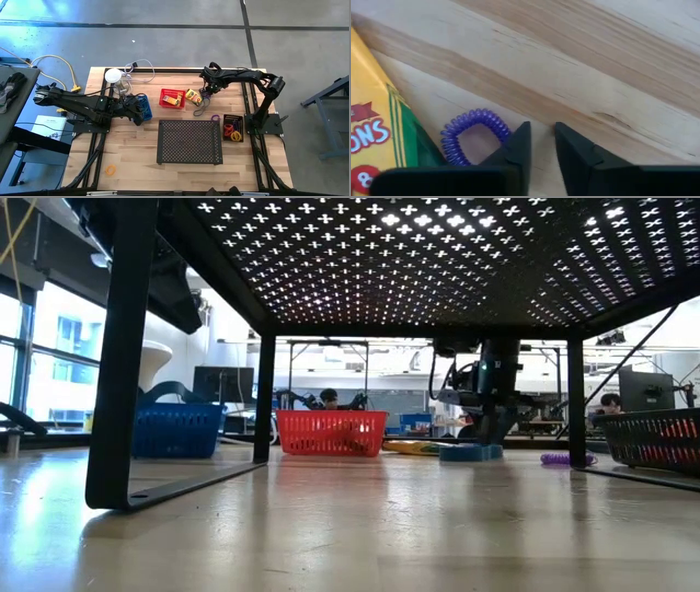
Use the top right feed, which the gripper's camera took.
Query: sideways move needed to align with the box near (373, 135)?
Result: Left 3.8 inches.
Query: Range to the box near (373, 135)?
Result: 3.8 inches.
